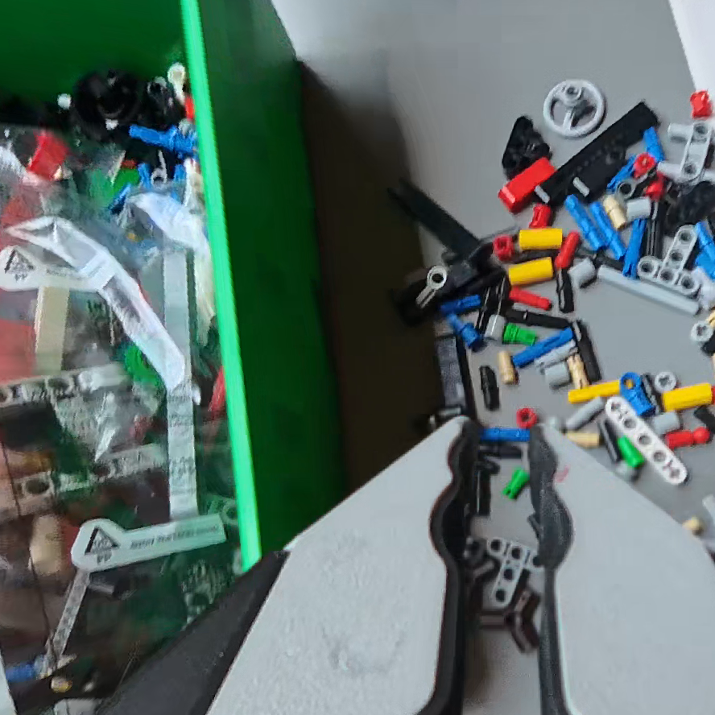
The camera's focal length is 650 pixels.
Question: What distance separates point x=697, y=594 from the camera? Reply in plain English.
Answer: The camera sees point x=697, y=594 at a depth of 74 millimetres.

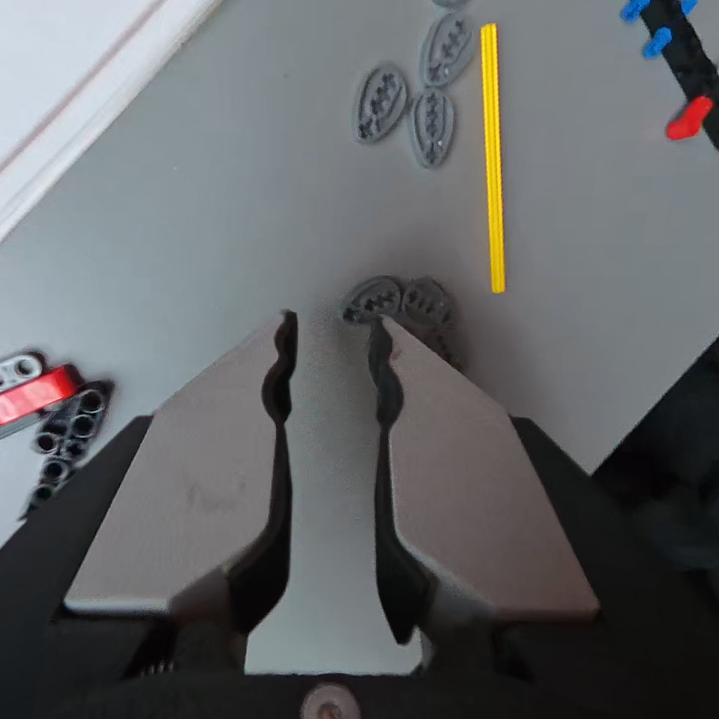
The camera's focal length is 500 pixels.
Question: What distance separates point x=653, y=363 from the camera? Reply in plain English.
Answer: The camera sees point x=653, y=363 at a depth of 242 millimetres.

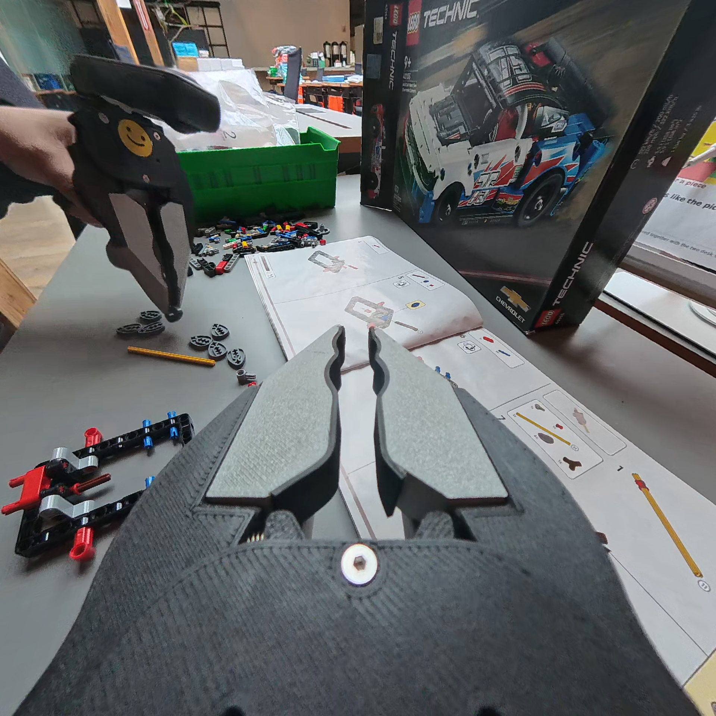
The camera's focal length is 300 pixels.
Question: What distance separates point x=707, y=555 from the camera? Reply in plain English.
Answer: The camera sees point x=707, y=555 at a depth of 158 millimetres.

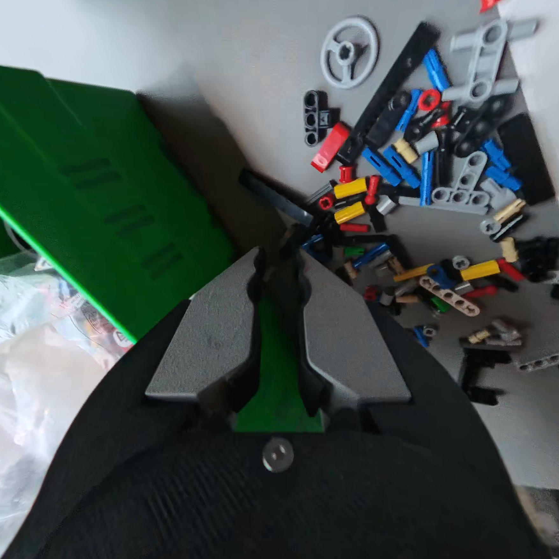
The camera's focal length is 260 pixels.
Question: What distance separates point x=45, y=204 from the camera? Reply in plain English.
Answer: The camera sees point x=45, y=204 at a depth of 91 millimetres.

